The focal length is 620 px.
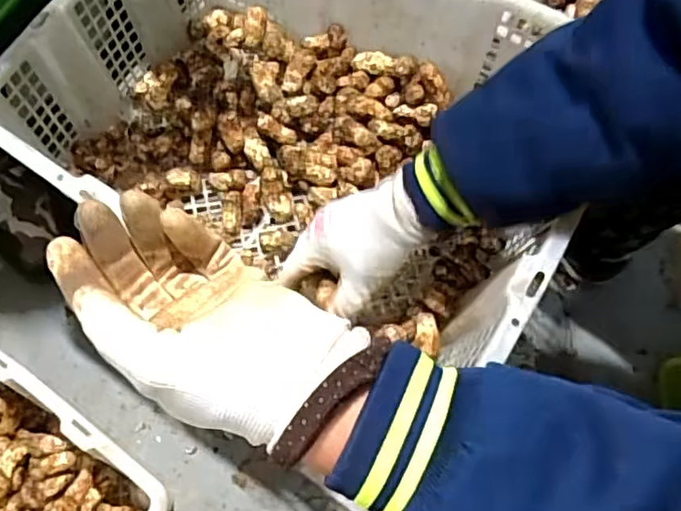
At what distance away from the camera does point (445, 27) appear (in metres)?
0.605

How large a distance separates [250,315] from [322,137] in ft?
1.358

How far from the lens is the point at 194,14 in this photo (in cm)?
73.1

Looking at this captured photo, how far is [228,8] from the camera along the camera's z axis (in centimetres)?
75.5

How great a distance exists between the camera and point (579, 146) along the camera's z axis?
411 mm

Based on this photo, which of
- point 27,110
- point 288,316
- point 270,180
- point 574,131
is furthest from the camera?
point 270,180

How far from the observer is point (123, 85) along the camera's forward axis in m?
0.678

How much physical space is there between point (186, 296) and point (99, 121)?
1.366ft

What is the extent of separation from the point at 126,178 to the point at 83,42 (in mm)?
144

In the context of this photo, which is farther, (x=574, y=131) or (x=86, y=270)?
(x=574, y=131)

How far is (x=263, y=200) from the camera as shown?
655 millimetres

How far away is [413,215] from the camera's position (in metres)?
0.490

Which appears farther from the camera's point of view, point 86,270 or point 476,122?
point 476,122

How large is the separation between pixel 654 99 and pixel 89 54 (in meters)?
0.503

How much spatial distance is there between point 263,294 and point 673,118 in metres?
0.266

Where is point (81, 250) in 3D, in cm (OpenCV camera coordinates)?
(-13.6, -0.3, 31.2)

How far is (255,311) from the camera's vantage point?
289 mm

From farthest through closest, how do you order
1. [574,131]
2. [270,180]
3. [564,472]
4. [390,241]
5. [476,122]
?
[270,180], [390,241], [476,122], [574,131], [564,472]

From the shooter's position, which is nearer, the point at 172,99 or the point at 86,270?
the point at 86,270

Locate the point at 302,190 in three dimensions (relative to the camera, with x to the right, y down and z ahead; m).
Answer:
(-0.042, -0.070, 0.662)

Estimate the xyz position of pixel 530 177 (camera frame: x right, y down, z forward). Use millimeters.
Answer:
(126, -53, 430)

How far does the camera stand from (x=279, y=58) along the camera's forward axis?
0.690 meters

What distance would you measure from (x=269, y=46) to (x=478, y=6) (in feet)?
0.767
